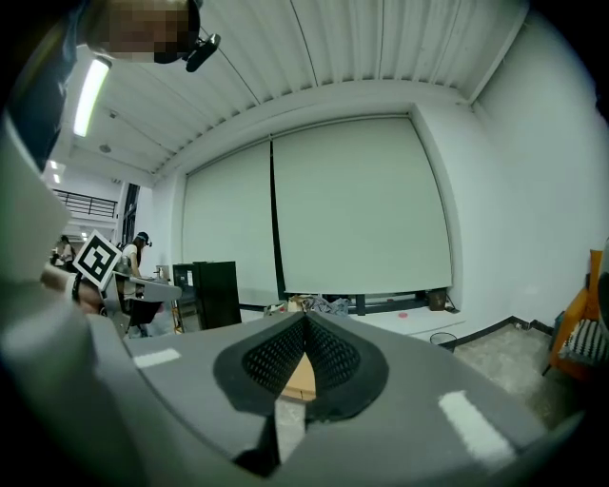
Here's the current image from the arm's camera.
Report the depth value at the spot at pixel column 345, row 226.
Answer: The range from the camera to the spot at pixel column 345, row 226 is 130.3 cm.
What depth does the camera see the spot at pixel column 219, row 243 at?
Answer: The distance between the lens and the spot at pixel column 219, row 243 is 167.0 cm.
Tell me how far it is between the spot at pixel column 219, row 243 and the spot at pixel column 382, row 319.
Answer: The segment joining the spot at pixel column 219, row 243 and the spot at pixel column 382, row 319 has a length of 201.8 cm.
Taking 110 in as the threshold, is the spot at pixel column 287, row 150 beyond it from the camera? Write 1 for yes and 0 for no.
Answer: 0
